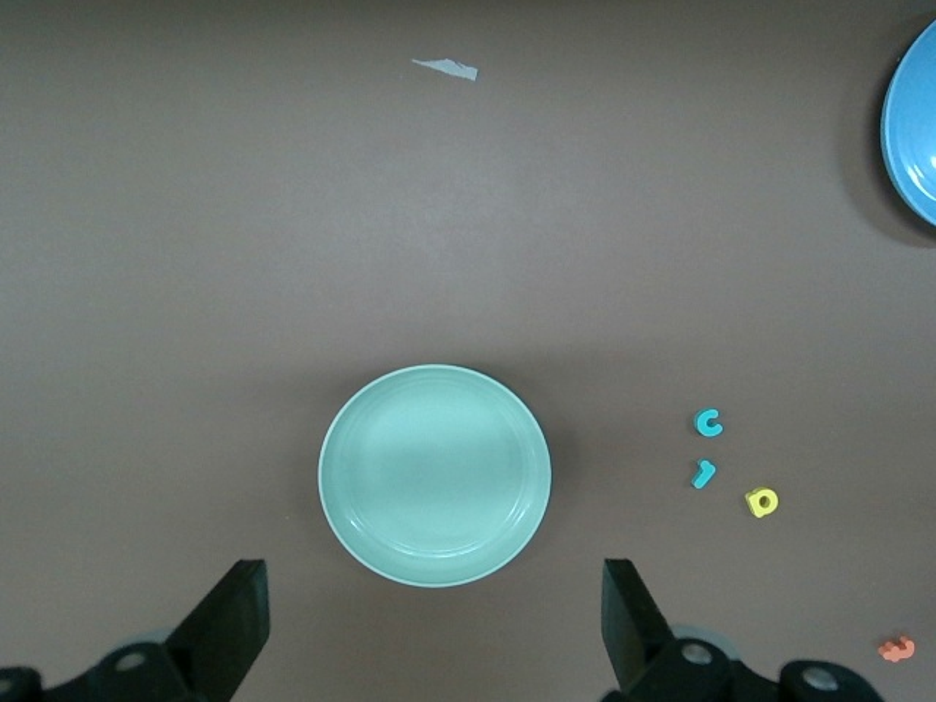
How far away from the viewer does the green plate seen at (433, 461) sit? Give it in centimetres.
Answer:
50.2 centimetres
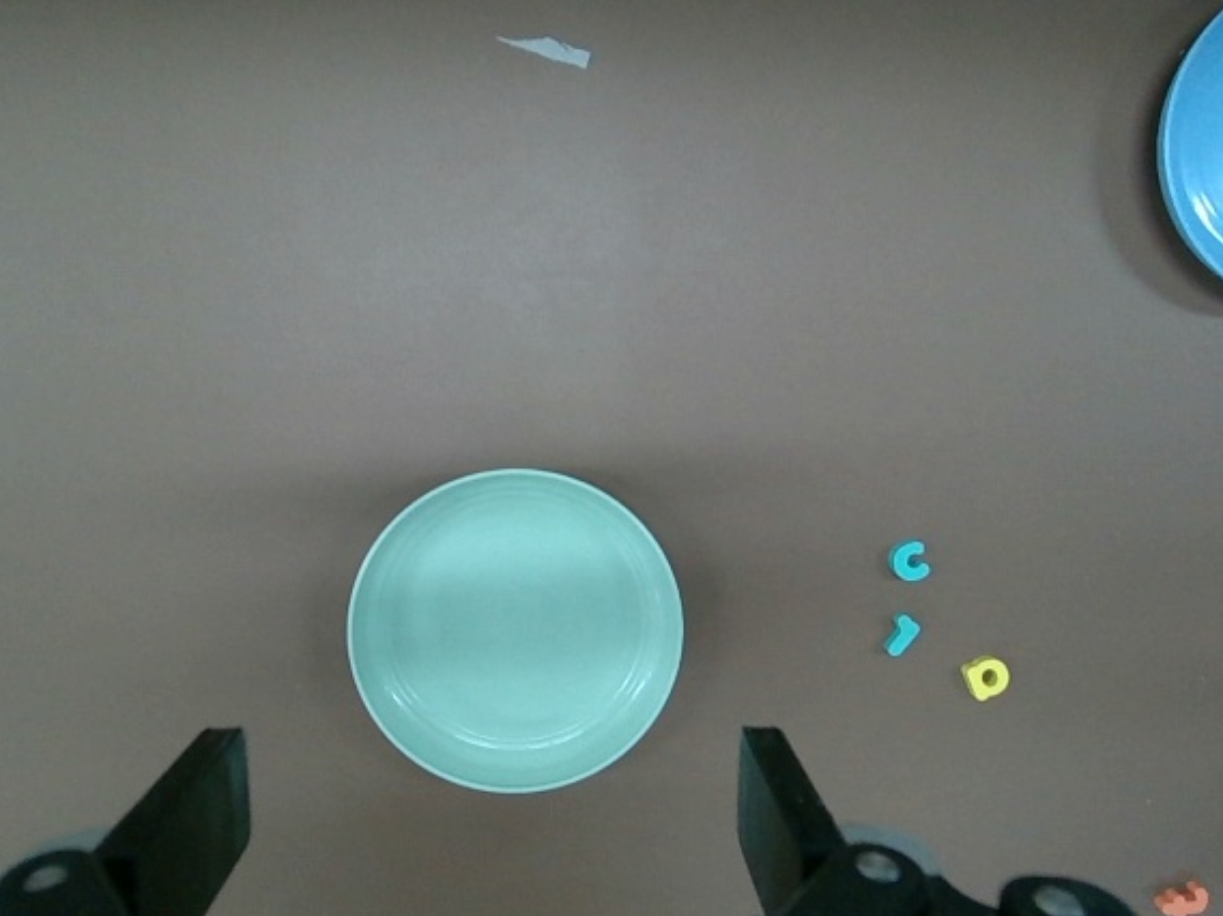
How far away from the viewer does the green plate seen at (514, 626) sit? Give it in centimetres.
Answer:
51.2 centimetres
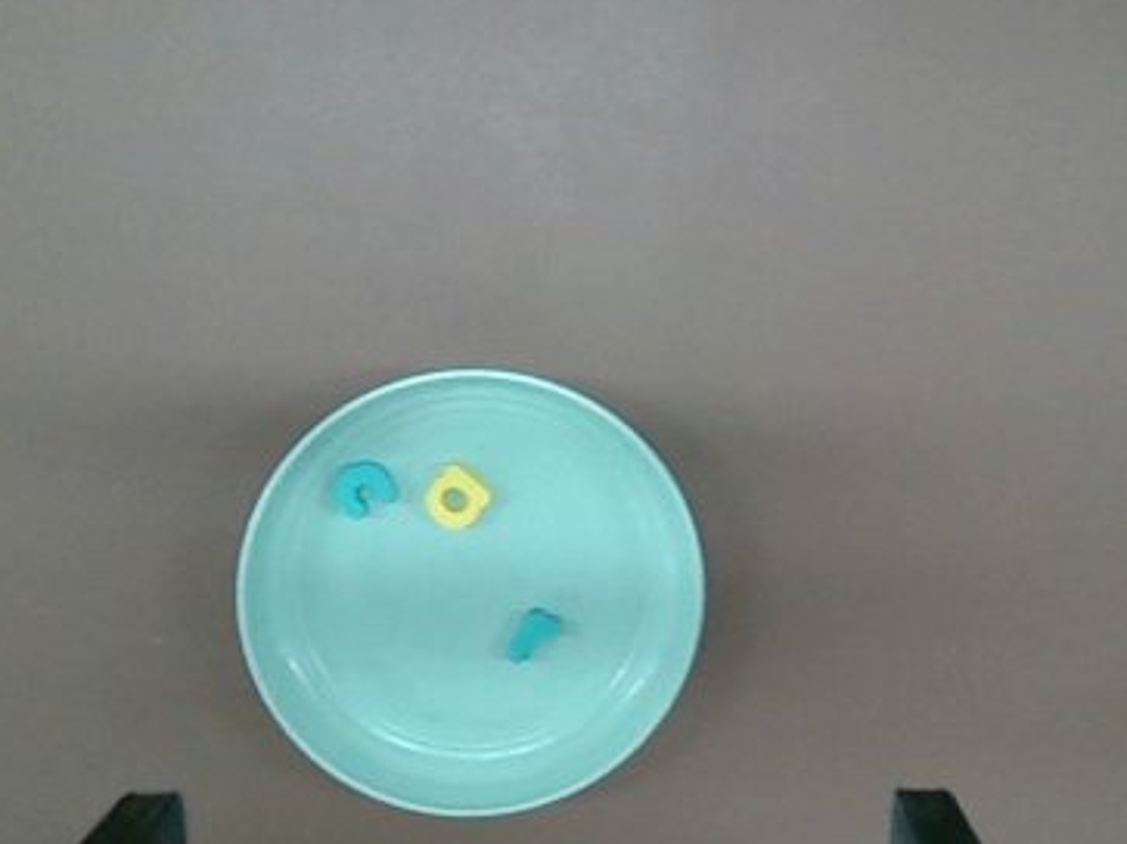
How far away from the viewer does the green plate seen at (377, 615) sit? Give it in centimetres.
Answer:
53.3 centimetres
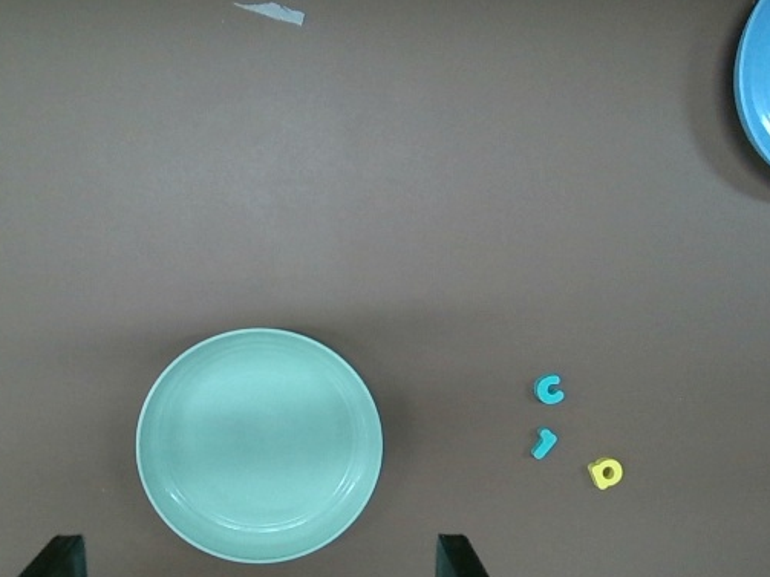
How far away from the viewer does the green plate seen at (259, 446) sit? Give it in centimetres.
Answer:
49.8 centimetres
